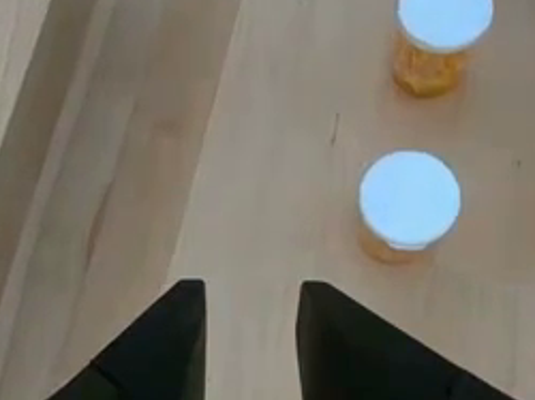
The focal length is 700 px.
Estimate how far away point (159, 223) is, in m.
0.405
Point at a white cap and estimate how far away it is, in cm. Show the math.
Location: (409, 189)
Edges: (360, 201), (459, 201)
Apparent span = 459 - 360 = 99 px
True span ≈ 4.4 cm
Depth = focal length × true span / apparent span = 700 × 4.4 / 99 = 31.1 cm
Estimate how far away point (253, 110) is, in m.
0.416
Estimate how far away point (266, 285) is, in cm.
38.4
